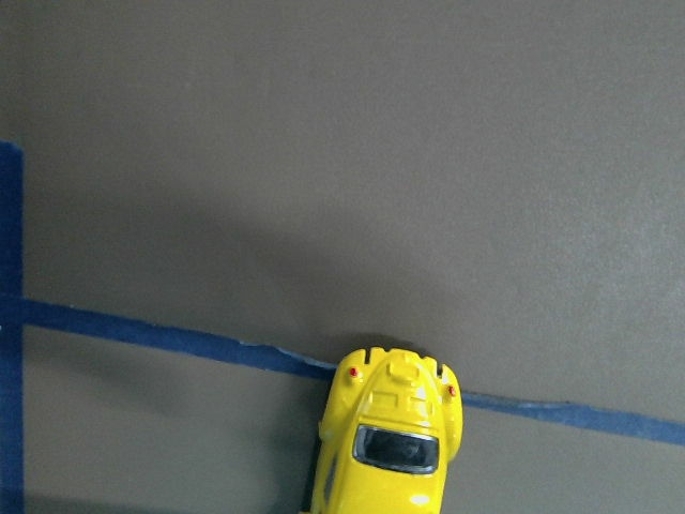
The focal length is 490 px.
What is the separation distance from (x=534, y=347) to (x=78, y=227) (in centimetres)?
16.3

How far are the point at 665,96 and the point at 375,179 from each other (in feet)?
0.30

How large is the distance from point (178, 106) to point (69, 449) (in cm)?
14.0

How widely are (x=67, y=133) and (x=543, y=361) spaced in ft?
0.59

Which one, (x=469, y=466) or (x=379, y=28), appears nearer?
(x=379, y=28)

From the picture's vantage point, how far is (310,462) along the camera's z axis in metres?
0.19

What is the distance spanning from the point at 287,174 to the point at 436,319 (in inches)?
2.83

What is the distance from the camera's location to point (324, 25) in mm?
148

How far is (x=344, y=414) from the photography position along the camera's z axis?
0.16 m

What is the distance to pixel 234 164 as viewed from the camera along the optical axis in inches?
6.32

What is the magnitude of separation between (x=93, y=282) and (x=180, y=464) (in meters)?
0.08

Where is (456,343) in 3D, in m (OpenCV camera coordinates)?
(0.040, 0.031, 0.176)

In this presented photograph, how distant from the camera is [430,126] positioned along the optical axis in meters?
0.16

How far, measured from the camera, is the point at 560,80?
15.1 cm

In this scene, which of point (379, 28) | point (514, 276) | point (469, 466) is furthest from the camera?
point (469, 466)

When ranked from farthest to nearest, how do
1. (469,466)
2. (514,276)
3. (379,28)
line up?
(469,466) > (514,276) > (379,28)

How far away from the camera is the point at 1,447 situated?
193 millimetres

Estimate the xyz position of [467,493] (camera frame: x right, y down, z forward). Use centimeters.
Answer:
(4.8, 9.3, 19.4)

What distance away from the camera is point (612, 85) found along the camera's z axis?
0.494ft

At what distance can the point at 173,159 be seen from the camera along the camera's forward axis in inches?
6.32

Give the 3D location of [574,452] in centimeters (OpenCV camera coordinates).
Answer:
(8.7, 7.5, 18.8)

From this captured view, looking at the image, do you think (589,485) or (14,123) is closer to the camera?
(14,123)

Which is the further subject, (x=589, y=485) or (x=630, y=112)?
(x=589, y=485)
